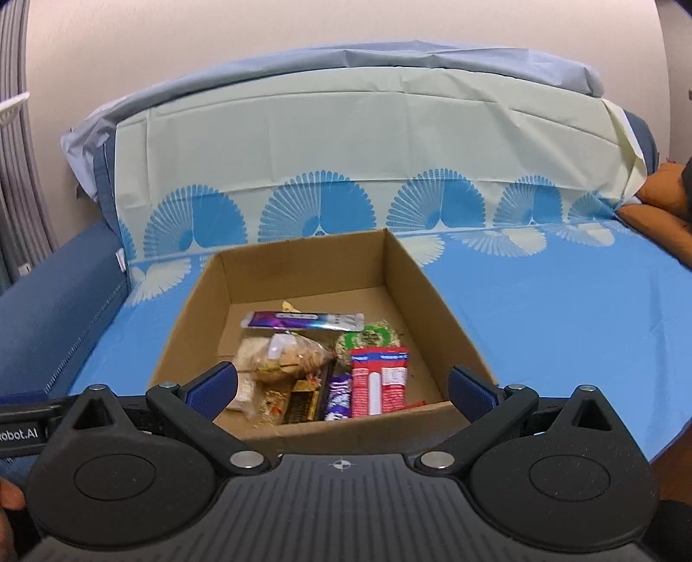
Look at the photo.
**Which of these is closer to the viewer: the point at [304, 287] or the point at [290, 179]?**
The point at [304, 287].

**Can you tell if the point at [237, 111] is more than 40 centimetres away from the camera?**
Yes.

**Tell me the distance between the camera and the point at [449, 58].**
65.6 centimetres.

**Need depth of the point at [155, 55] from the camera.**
62.4 centimetres.

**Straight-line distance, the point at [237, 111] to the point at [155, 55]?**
39.4 centimetres.

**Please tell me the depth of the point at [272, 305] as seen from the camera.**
51.8 centimetres.

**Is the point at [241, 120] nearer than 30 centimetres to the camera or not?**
No.

